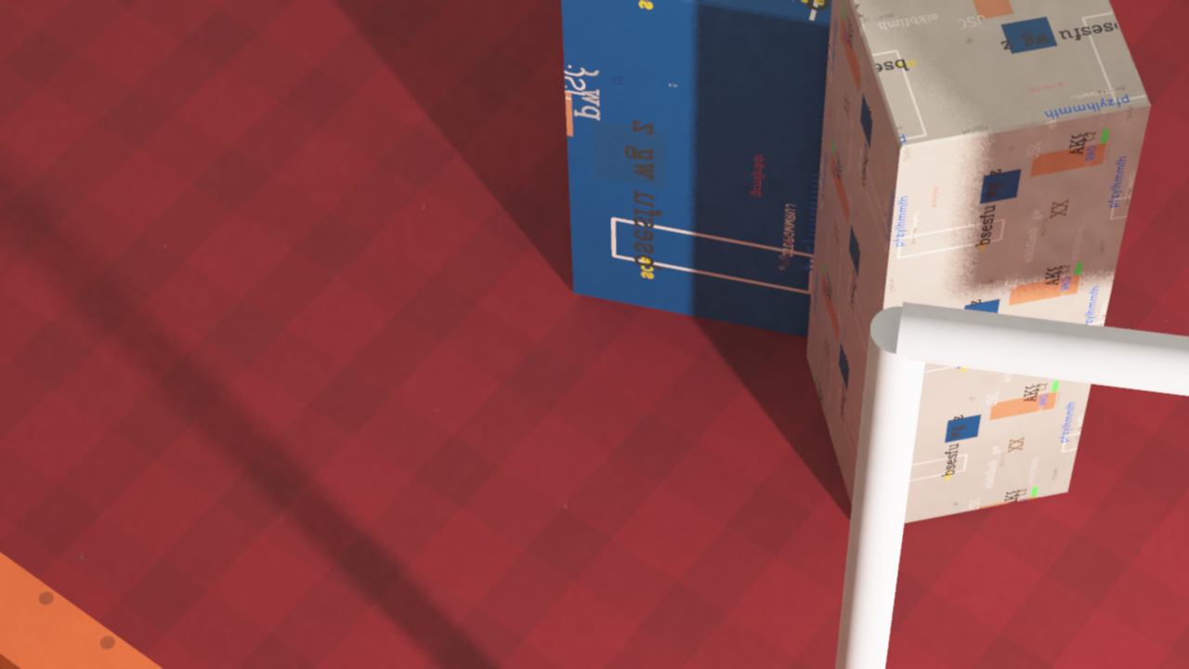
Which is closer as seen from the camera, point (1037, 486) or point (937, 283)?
point (937, 283)

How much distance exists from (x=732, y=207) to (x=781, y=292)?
0.148 feet

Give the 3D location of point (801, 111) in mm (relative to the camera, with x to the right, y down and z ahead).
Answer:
(63, -68, 918)

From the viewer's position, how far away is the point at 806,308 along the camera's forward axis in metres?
1.003

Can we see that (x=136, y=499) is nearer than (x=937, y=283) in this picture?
No

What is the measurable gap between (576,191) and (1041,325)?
414 millimetres

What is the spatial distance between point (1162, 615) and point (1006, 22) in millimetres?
225

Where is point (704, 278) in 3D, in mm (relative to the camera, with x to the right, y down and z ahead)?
(37, -19, 1003)

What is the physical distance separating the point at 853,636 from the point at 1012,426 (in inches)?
10.75

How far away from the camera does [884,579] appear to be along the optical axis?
65.7 centimetres

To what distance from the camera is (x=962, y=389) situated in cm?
91.5

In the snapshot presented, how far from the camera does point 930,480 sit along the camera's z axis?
957 millimetres

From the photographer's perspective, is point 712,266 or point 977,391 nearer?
point 977,391

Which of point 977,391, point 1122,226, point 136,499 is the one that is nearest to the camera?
point 1122,226

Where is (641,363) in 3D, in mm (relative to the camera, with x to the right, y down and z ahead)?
(16, 10, 1013)

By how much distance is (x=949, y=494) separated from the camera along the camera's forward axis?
967 millimetres

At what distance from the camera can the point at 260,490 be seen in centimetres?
98.8

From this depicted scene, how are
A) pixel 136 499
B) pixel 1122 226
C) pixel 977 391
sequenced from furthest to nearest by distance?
pixel 136 499 > pixel 977 391 > pixel 1122 226

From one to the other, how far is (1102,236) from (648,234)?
0.181m

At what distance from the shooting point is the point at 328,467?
993mm

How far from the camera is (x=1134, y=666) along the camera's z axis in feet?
3.104

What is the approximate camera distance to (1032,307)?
0.885m

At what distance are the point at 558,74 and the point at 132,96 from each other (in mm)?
153
